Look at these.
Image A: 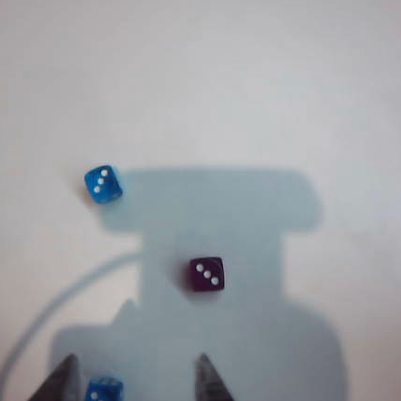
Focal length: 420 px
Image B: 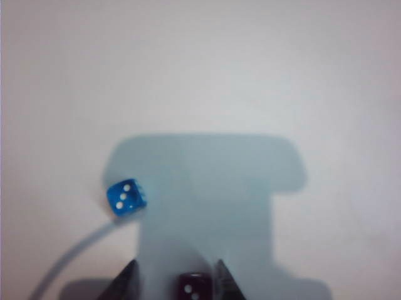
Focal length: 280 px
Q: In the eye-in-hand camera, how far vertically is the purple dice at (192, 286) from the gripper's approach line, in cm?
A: down: 1.4
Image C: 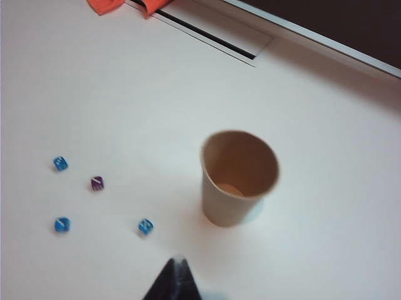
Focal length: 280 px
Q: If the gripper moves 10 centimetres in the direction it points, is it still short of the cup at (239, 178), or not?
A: yes
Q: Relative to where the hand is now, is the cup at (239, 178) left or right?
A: right
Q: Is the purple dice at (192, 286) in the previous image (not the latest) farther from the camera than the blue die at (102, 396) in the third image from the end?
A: no
